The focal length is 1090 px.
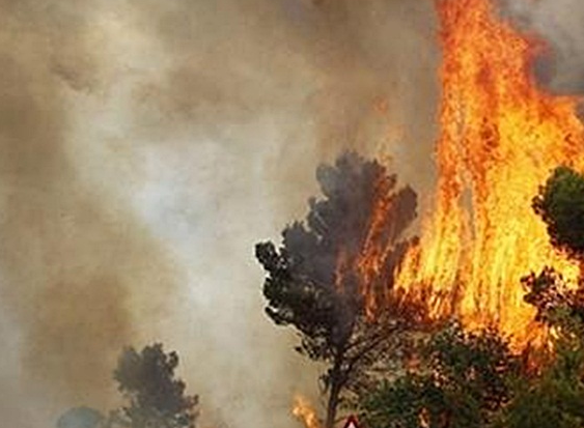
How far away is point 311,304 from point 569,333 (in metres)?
25.6

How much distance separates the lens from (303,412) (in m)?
48.9

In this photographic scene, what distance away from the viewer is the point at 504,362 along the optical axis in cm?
2781

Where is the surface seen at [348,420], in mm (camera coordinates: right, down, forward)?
(1043, 3842, 20147)

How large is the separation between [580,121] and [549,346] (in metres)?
16.6

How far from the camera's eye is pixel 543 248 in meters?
32.8

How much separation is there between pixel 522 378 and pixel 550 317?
5.66 m

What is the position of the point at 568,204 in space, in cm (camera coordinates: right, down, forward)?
(716, -23, 2840)

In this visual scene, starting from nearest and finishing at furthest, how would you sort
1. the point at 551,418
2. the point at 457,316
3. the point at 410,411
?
the point at 551,418
the point at 410,411
the point at 457,316

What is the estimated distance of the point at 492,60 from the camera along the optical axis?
39.8 metres

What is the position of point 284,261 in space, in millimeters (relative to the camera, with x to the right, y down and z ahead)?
(-304, 1989, 45163)

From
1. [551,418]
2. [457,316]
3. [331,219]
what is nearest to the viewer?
[551,418]

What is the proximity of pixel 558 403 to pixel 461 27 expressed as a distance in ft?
85.9

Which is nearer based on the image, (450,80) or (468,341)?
(468,341)

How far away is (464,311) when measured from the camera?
34594 mm

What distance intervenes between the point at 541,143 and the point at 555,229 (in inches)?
353

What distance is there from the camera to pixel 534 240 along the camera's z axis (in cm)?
3346

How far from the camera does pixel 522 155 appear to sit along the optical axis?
121 feet

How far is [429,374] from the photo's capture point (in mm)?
27733

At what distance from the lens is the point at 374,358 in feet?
146

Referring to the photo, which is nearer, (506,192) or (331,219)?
(506,192)

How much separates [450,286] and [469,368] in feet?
38.5

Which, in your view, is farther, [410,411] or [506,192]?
[506,192]
